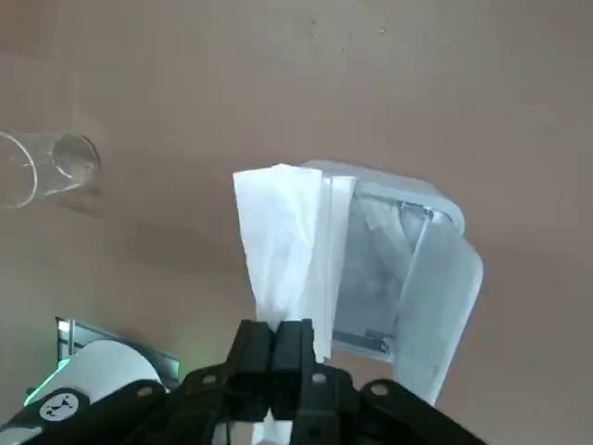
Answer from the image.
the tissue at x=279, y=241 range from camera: 6.3 in.
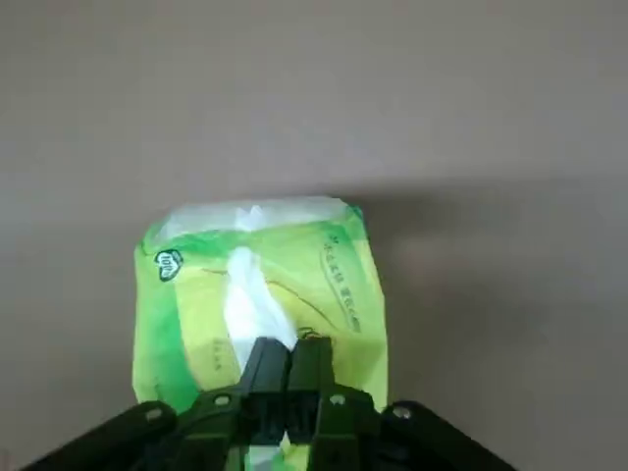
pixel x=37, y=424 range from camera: 9.5 in.
